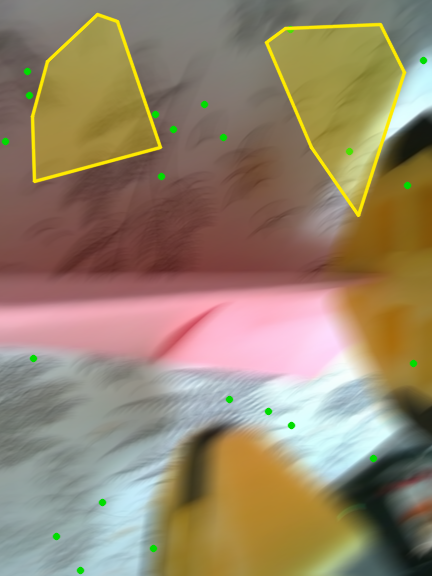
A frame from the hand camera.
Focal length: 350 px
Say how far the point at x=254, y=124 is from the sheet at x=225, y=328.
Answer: about 69 mm
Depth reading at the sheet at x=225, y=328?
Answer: about 126 mm
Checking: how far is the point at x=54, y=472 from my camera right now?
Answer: about 171 mm
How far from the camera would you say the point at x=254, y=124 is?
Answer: about 81 mm
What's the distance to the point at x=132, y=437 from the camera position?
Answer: about 169 mm
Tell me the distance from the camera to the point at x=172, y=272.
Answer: about 104 mm
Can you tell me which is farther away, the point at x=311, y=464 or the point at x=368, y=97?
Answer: the point at x=311, y=464
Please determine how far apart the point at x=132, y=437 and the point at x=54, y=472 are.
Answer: about 44 mm
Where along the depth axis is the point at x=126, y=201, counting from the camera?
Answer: about 85 mm
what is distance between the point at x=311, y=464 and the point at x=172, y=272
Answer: about 256 mm
